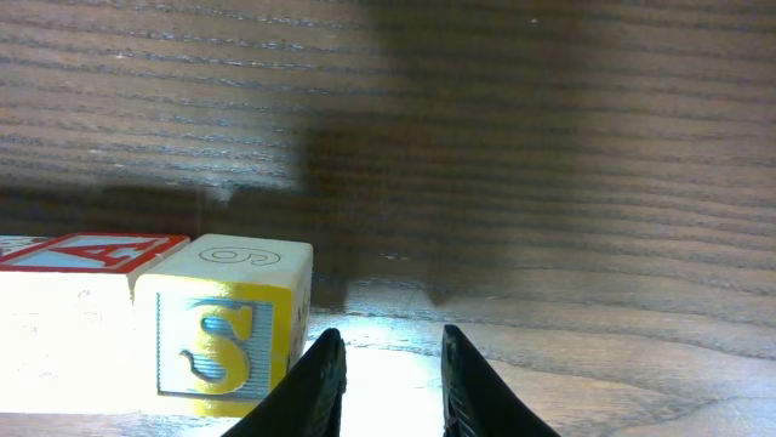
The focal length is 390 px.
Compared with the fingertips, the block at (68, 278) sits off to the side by 6.0 cm left.
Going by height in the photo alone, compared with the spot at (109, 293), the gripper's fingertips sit lower.
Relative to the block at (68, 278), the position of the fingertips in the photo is lower.
